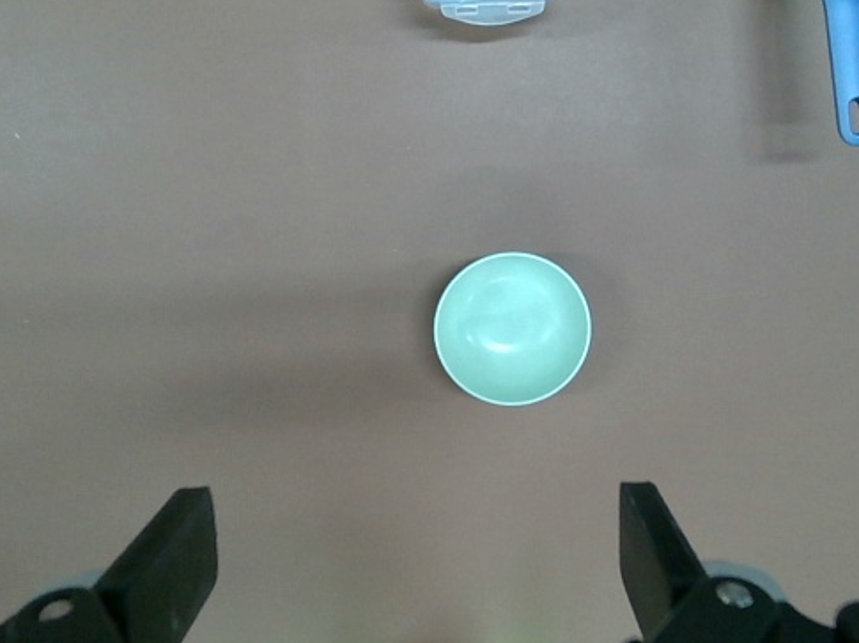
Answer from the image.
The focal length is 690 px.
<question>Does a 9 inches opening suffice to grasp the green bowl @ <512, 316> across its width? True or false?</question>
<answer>true</answer>
